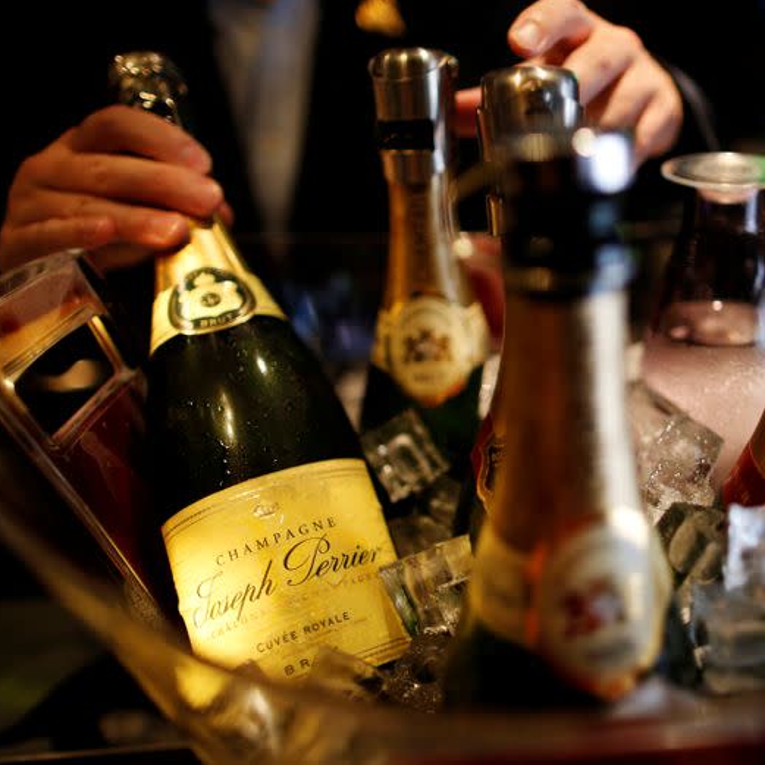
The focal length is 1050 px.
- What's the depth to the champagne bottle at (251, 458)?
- roughly 45.6 centimetres
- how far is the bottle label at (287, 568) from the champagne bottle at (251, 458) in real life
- roughly 9.6 centimetres
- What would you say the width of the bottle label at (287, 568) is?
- roughly 8.0 centimetres
